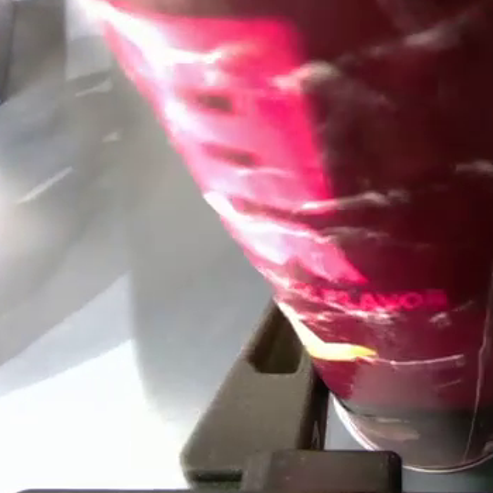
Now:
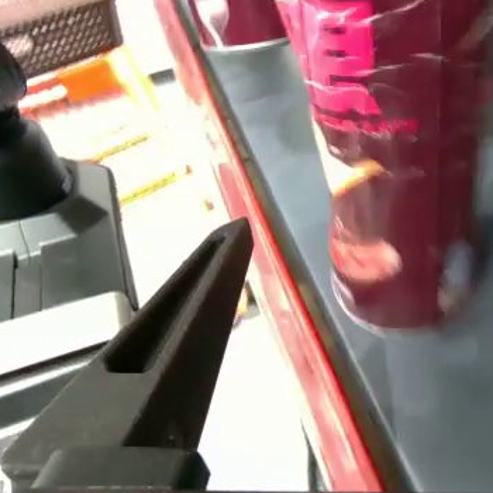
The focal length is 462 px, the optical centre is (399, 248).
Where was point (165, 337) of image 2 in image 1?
on the gripper
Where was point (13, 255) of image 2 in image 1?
out of view
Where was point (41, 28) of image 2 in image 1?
out of view
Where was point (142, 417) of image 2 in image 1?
on the gripper
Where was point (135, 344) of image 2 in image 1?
on the gripper
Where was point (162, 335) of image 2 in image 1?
on the gripper
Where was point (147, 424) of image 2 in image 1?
on the gripper
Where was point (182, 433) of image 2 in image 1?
on the gripper
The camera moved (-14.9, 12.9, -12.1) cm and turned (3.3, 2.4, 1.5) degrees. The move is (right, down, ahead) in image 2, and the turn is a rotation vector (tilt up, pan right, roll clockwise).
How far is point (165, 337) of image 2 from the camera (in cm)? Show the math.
Same point in image 1: it moves with the camera, so can't triangulate
Estimated depth ≈ 8.6 cm
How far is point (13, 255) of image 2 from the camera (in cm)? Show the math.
Same point in image 1: out of view, so can't triangulate
Estimated depth ≈ 40.3 cm
